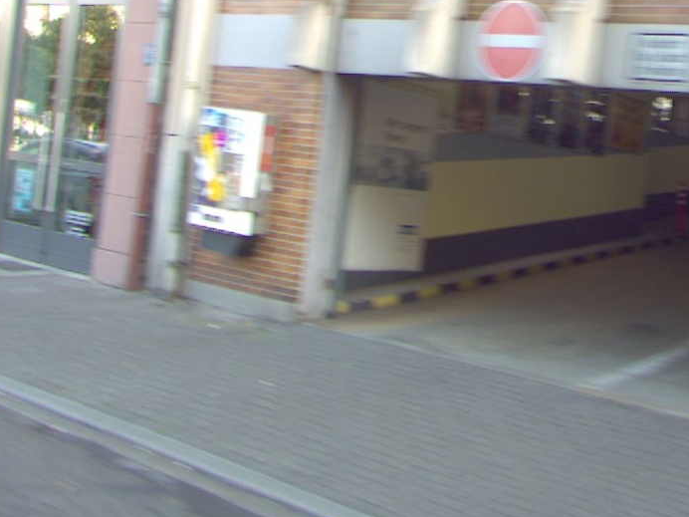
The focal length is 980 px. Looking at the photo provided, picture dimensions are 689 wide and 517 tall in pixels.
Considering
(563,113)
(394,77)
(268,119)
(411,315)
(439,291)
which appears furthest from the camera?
(563,113)

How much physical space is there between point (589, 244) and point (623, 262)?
23.4 inches

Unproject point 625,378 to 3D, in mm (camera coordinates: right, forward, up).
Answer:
(2089, 7200, -878)

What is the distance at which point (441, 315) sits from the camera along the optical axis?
30.8ft

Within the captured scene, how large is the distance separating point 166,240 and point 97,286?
0.98 metres

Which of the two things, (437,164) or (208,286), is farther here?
(437,164)

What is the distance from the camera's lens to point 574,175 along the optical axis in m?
12.5

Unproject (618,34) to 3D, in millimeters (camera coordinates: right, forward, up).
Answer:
(1905, 6660, 1520)

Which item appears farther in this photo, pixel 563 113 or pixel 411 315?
pixel 563 113

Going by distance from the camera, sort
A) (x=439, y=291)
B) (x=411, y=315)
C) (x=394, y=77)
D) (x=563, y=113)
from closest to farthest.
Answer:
(x=394, y=77) → (x=411, y=315) → (x=439, y=291) → (x=563, y=113)

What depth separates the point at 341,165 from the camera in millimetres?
8794

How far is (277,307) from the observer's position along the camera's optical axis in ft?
29.2

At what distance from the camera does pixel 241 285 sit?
363 inches

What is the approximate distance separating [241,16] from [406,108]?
1834mm

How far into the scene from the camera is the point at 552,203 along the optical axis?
12198mm

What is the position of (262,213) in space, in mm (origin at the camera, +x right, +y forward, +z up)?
(-674, 8843, 378)

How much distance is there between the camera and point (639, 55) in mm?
6482

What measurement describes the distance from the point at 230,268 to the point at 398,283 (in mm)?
1818

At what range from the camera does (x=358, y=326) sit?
8.83 meters

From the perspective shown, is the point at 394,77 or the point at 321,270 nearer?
the point at 394,77

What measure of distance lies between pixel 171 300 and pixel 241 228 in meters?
1.29

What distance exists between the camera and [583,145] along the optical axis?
12.6 meters

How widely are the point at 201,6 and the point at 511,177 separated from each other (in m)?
4.03
